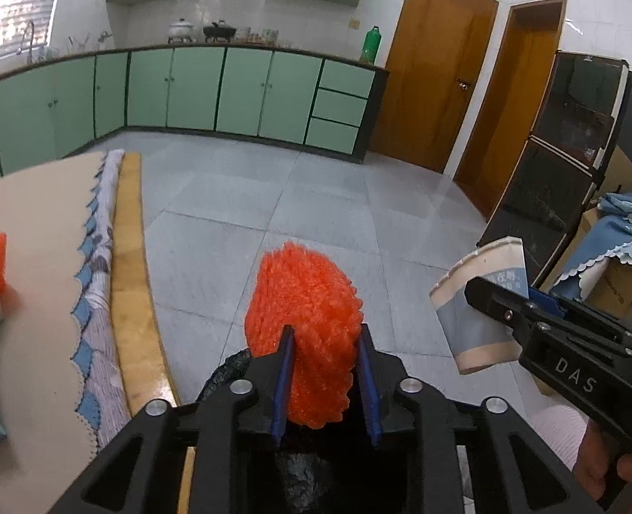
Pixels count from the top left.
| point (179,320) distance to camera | 0.73 m. |
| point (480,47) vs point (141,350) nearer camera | Point (141,350). |
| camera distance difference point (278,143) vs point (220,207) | 0.78 m. |
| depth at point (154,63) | 1.59 m. |
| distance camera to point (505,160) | 1.87 m. |
